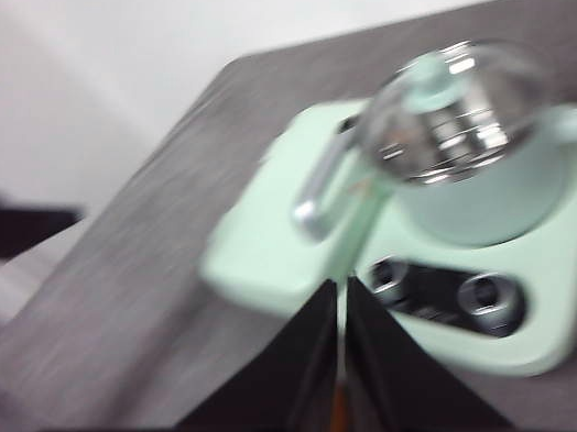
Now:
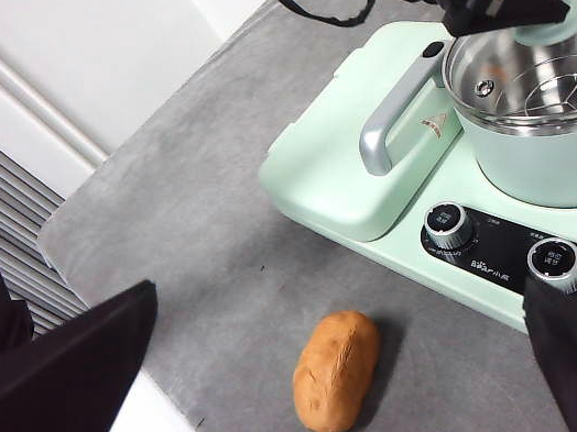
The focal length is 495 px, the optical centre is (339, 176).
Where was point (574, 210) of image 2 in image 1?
[497, 246]
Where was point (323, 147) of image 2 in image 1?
[262, 227]
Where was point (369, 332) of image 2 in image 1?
hidden
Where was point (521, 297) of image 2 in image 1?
[464, 335]
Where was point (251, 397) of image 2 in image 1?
out of view
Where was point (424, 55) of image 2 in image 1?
[341, 131]
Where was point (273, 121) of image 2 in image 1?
[213, 212]
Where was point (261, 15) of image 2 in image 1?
[191, 116]
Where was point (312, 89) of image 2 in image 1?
[248, 176]
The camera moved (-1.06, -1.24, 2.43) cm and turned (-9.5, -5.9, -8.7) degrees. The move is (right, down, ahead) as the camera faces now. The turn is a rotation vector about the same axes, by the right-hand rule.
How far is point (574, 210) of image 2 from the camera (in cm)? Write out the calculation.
Match in image 1: (497, 246)
Lens distortion: small
Without the rotation = (497, 246) rotated by (9.5, 5.9, 8.7) degrees = (546, 192)
Disparity in x = 546 - 574 = -28 px
Pixels from centre = 546 - 339 = 207 px
Depth = (focal length · move right - pixels from centre · move ahead) / disparity = (495 · (-1.06) - 207 · 2.43) / (-28) = (-524.7 - 503.01) / (-28) = -1027.71 / (-28) = 36.7 cm
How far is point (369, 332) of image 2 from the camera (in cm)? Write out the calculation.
Match in image 1: hidden, so can't triangulate
Estimated depth ≈ 39.9 cm
